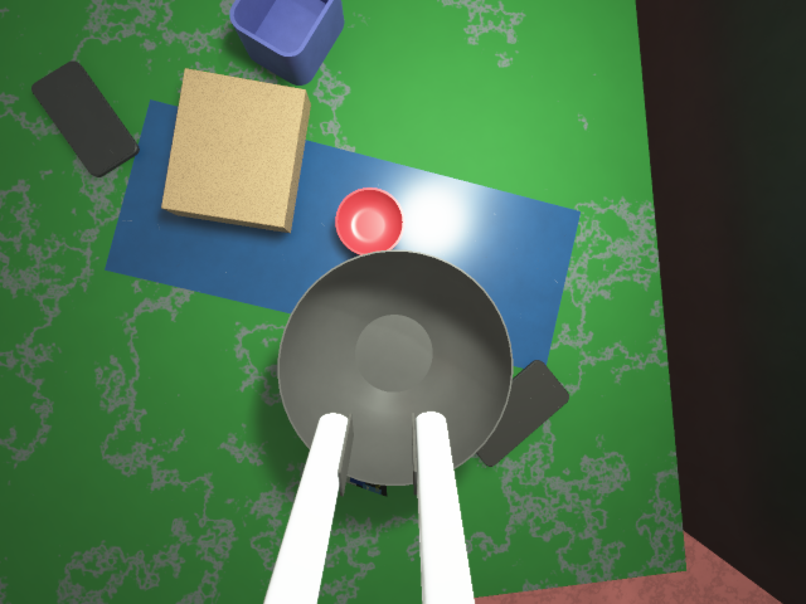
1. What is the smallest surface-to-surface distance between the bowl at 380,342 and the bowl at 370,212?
About 0.041 m
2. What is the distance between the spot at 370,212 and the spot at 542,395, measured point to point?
About 0.361 m
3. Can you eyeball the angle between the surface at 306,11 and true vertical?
About 90°
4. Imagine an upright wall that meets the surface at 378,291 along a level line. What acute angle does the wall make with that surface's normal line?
About 43°
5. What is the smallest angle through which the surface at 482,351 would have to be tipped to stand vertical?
About 30°
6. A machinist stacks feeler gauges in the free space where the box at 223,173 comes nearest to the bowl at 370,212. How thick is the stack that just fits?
About 0.063 m
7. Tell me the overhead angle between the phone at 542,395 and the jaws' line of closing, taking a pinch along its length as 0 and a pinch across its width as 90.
About 38°
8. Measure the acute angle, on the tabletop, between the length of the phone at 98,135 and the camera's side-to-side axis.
About 55°
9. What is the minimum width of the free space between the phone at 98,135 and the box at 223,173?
About 0.064 m
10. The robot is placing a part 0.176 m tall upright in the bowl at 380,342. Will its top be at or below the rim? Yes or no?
No
